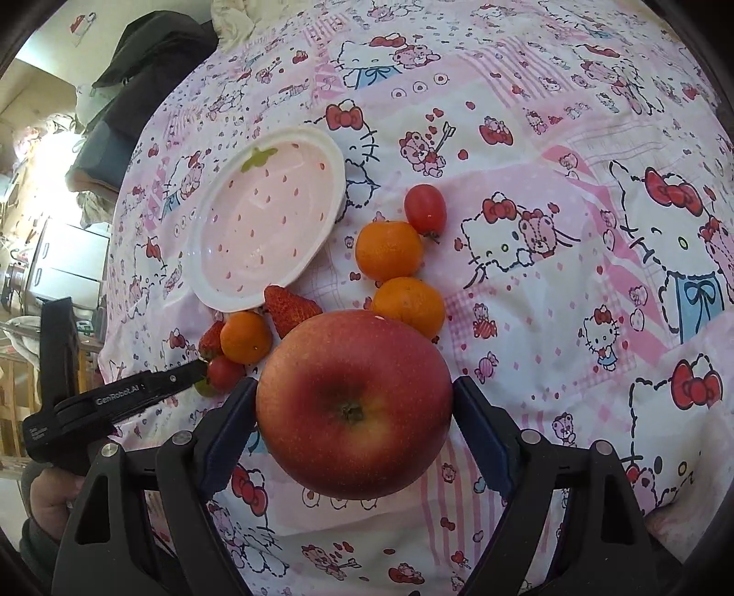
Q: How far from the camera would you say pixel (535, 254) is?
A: 0.142 metres or so.
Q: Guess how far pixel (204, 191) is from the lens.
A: Roughly 0.301 metres.
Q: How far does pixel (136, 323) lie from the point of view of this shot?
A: 0.303 metres from the camera.
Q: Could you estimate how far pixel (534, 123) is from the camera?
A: Somewhere near 0.155 metres.
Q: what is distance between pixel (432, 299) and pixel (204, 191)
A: About 0.310 metres, straight-line.
